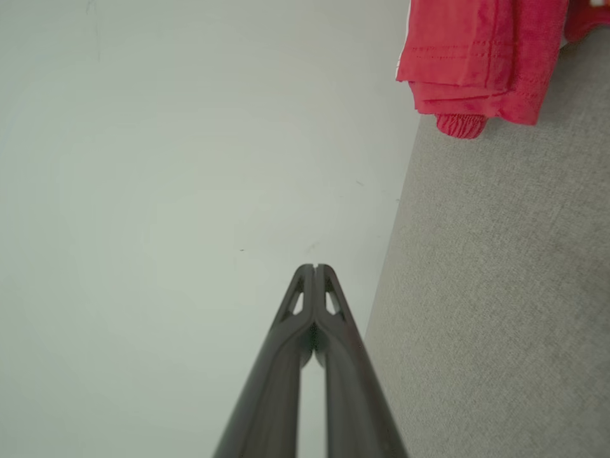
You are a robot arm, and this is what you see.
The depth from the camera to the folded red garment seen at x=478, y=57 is 10.0 centimeters.
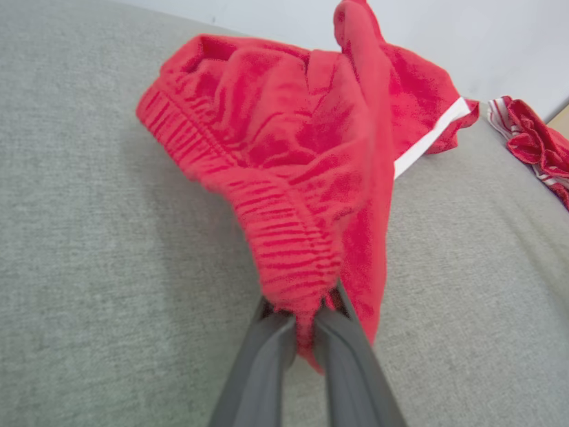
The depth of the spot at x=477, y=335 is 18.0 centimeters.
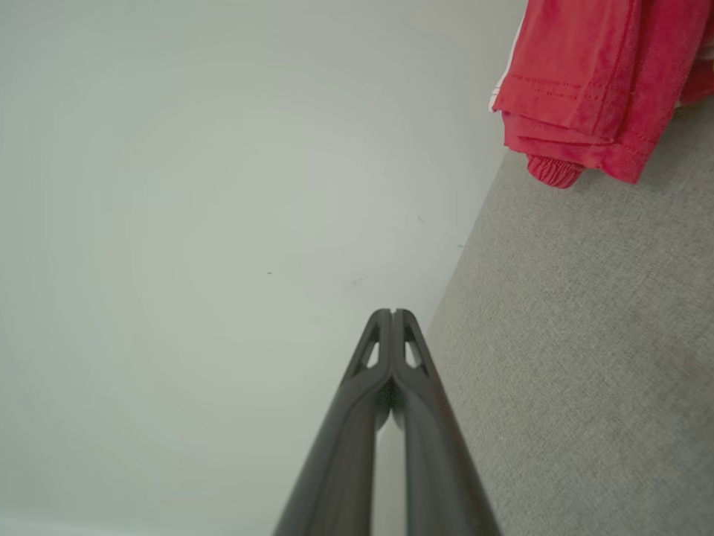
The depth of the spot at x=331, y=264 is 38.8 centimeters.
